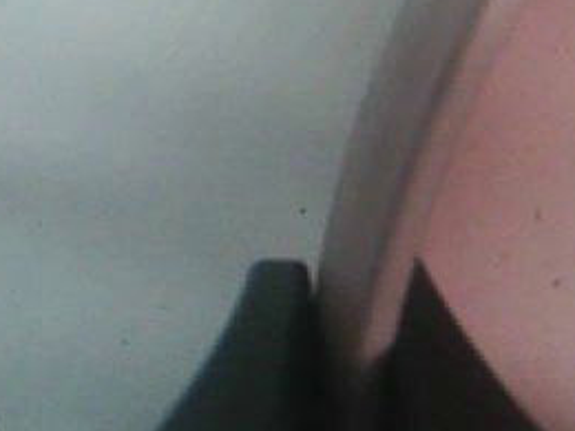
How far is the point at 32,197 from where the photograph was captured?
0.687ft

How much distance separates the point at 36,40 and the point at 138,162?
1.26 inches

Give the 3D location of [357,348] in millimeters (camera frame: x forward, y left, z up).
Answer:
(103, -6, -12)

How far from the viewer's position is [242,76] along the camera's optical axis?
0.711ft

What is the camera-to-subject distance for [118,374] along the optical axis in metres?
0.234

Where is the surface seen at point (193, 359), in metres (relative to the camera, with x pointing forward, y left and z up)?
(0.240, 0.020, -0.030)

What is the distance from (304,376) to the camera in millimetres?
104

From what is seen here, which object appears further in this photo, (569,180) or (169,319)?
(169,319)

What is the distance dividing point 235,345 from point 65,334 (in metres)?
0.133

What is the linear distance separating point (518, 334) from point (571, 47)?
33 millimetres

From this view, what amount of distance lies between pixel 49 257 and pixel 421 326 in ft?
0.418

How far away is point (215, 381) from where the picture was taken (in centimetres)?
9.3

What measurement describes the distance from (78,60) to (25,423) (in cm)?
7.5

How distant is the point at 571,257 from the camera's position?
123 mm

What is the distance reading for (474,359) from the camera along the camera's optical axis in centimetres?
9.7

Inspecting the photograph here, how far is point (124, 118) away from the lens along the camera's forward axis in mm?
210

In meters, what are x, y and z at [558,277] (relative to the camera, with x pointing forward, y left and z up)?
(0.124, -0.030, -0.007)

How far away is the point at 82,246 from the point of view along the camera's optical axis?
21.8 centimetres

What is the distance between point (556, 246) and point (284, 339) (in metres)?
0.038

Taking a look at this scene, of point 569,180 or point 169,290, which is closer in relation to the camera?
point 569,180
